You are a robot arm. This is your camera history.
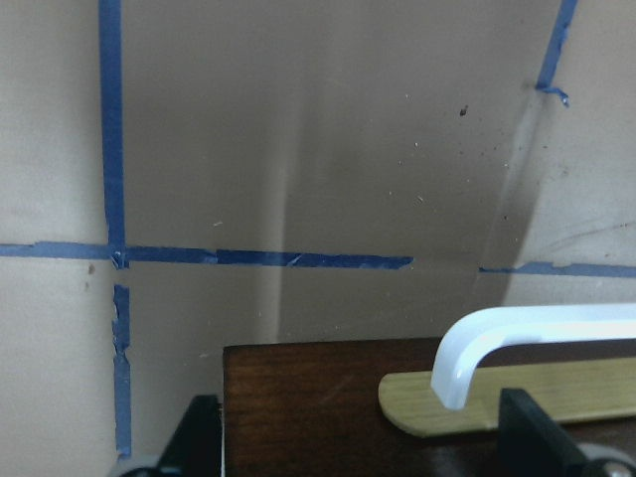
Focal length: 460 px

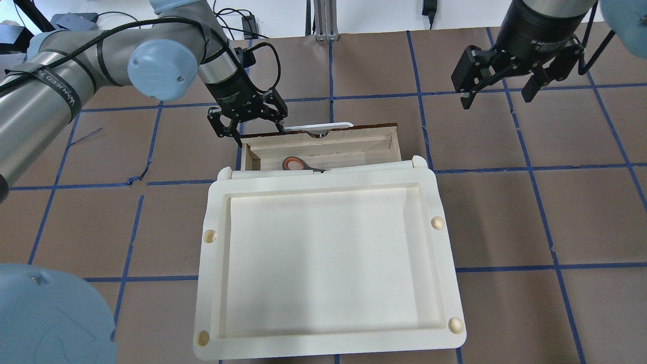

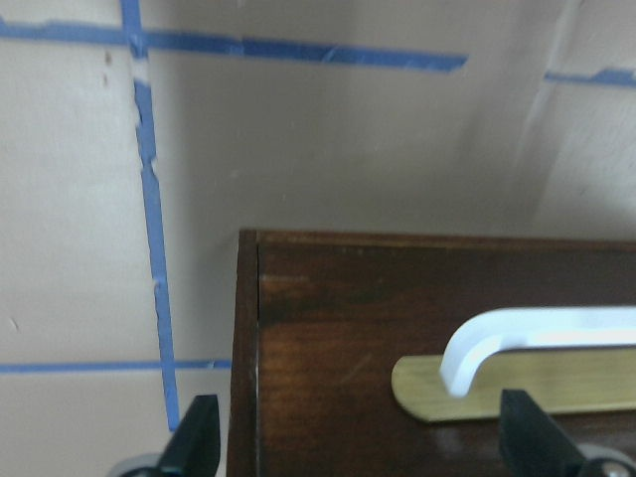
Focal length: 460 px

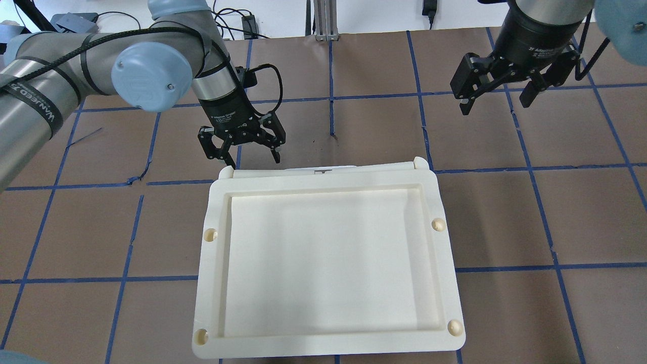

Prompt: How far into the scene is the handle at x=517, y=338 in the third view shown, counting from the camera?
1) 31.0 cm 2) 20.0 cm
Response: 2)

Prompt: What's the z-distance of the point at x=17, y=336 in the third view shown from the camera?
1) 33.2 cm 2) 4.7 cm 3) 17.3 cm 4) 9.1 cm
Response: 1)

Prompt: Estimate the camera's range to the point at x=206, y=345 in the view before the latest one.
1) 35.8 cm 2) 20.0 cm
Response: 1)

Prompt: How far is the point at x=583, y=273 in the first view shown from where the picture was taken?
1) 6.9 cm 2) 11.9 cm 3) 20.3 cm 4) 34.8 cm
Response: 4)

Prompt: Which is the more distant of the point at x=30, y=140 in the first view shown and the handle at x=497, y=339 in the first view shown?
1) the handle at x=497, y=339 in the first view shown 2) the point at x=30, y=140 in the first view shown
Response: 2)

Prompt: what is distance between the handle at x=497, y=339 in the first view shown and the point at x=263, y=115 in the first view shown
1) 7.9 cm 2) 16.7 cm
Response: 2)

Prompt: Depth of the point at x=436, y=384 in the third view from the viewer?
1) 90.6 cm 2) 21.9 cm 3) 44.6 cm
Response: 2)

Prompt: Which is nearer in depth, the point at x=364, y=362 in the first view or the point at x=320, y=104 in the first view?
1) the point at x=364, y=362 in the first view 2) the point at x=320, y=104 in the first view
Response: 1)

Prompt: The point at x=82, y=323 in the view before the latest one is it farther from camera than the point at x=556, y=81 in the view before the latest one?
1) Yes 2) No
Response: 1)

